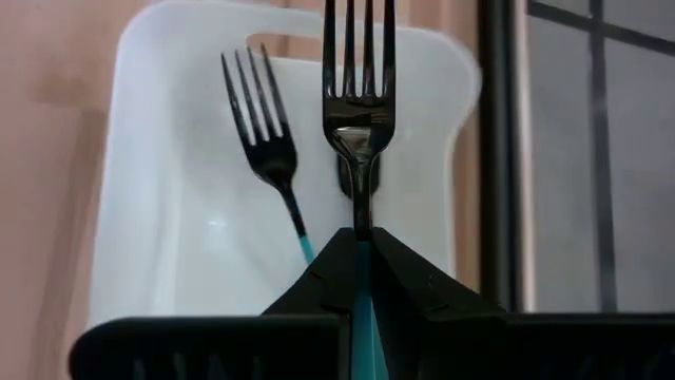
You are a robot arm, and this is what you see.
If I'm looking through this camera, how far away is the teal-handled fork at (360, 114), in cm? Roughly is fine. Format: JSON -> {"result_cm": 11}
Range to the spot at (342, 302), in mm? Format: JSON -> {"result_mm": 63}
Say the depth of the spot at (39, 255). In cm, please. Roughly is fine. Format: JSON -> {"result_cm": 17}
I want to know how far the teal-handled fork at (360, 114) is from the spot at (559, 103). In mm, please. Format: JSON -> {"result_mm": 1510}
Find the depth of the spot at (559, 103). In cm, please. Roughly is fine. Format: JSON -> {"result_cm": 131}
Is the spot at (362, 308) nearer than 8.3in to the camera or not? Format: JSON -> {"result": true}
